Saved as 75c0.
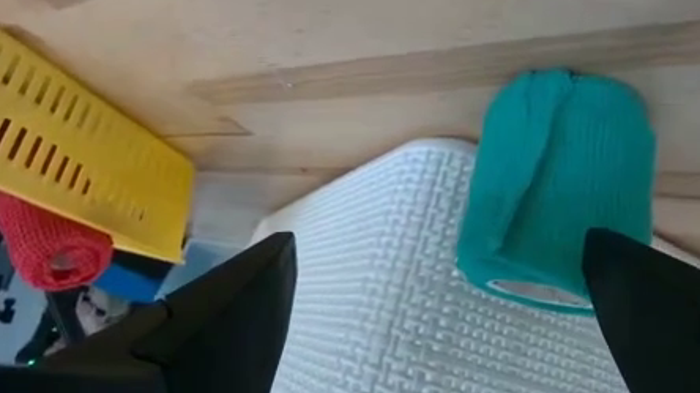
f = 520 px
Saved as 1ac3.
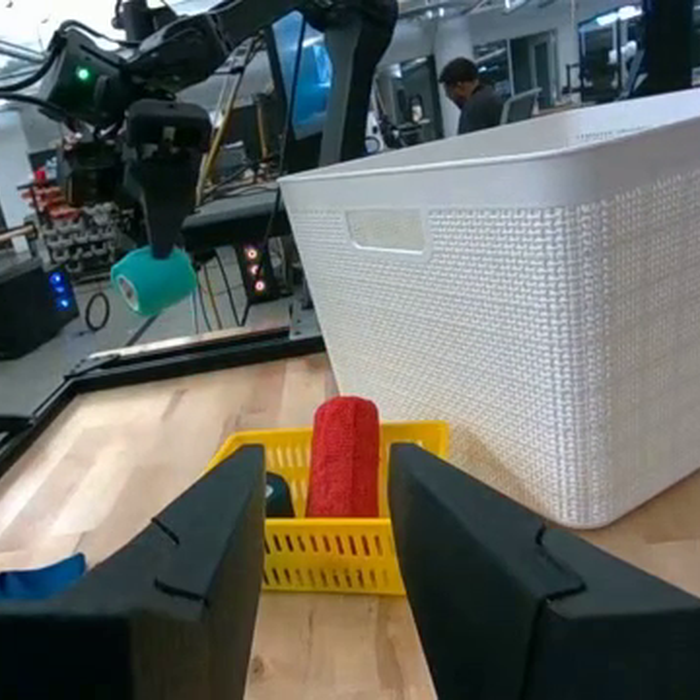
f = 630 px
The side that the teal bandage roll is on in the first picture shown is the right.
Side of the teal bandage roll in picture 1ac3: left.
